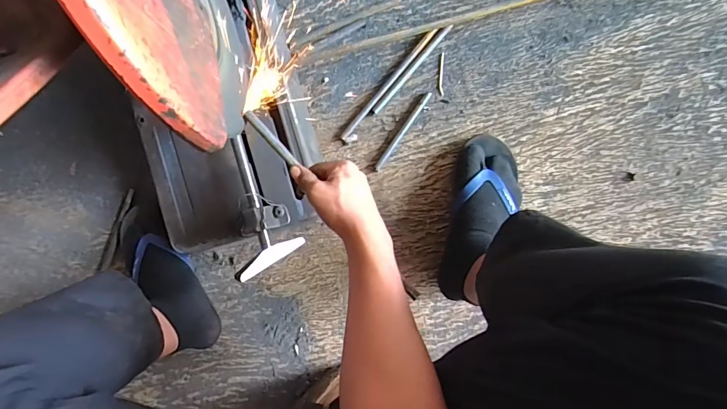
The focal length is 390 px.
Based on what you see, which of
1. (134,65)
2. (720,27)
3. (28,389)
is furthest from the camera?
(720,27)

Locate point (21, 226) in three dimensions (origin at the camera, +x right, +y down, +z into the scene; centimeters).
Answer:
(-61.1, 4.0, 69.5)

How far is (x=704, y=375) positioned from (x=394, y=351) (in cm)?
19.6

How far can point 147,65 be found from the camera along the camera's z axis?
0.847 ft

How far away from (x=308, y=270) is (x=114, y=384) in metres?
0.32

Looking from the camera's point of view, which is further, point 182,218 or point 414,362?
point 182,218

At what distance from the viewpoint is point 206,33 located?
34.7 centimetres

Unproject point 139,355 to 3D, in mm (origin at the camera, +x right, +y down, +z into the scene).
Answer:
(-271, 183, 470)

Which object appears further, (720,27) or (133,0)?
(720,27)

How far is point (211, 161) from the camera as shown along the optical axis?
2.004ft

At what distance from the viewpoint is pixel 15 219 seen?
69.4 centimetres

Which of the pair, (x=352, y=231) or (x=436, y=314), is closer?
(x=352, y=231)

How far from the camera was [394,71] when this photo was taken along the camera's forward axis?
0.65 m

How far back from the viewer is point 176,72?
0.29m

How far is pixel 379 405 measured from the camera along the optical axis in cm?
29.5

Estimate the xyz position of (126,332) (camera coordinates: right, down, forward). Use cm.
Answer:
(-27.0, 14.6, 44.3)

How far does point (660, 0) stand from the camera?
2.016 ft

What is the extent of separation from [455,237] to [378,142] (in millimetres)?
205

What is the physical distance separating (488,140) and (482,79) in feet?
0.35

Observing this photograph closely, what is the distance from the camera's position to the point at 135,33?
25.1 centimetres

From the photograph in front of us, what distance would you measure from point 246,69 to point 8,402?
1.333ft

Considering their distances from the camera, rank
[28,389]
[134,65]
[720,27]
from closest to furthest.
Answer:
[134,65], [28,389], [720,27]

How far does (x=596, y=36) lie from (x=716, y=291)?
1.876 ft
